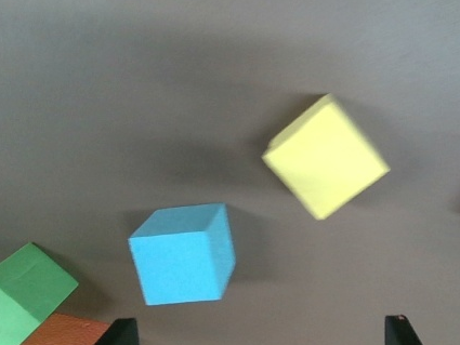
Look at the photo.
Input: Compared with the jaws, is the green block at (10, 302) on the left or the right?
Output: The answer is left.
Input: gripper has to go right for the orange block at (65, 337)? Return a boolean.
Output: False
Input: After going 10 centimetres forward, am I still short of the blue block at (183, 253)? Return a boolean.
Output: True
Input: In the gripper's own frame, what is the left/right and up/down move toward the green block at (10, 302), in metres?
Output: Shift 0.215 metres left and 0.068 metres down.
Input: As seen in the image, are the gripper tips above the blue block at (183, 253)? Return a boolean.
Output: False.
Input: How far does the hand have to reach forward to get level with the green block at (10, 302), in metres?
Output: Around 0.168 metres to go.
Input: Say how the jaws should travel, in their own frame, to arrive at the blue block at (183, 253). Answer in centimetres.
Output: Move 6.8 centimetres left, 2.0 centimetres down and 14.8 centimetres forward.
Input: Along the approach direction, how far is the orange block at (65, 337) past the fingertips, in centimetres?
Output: 20.8 centimetres more.
